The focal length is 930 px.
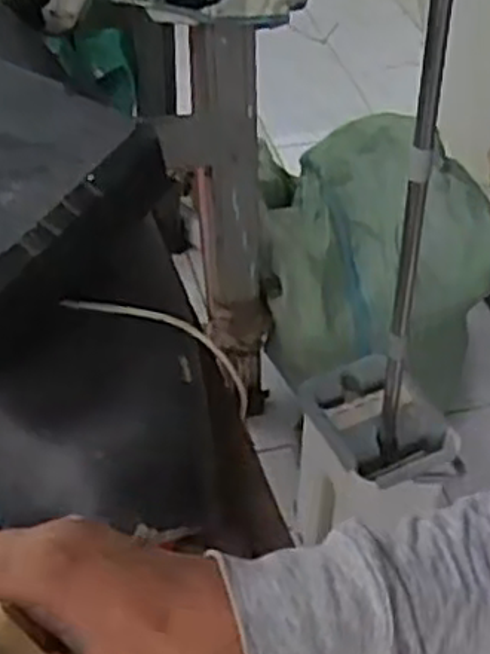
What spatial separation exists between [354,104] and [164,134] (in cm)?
154.5

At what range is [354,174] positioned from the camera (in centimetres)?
164.8

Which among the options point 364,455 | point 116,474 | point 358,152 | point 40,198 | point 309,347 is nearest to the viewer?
point 116,474

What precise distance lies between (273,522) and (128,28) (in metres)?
1.172

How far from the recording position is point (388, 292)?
1515mm

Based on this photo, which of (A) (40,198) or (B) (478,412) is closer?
(A) (40,198)

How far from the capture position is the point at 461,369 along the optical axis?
5.851 feet

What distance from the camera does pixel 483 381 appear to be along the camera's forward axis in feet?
5.841

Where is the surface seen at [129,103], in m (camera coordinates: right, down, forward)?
(-0.222, -0.432, 1.828)

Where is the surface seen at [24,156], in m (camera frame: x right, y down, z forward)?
(-0.169, -0.130, 0.724)

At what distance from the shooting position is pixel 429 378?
1.758m

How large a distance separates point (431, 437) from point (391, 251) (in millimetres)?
412

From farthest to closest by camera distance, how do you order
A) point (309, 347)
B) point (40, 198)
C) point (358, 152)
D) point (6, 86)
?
point (358, 152), point (309, 347), point (6, 86), point (40, 198)

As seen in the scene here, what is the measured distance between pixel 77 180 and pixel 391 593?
474 millimetres

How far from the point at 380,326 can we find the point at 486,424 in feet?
1.180

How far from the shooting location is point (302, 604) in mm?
329

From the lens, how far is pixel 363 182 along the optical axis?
1.647 meters

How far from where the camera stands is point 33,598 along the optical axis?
32.1 centimetres

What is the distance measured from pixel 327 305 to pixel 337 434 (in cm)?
28.8

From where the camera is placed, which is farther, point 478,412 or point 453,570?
point 478,412

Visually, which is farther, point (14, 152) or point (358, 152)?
point (358, 152)

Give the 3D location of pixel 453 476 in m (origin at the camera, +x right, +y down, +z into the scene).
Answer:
(0.285, 0.204, 1.263)

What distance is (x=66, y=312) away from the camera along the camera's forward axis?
73.1 centimetres
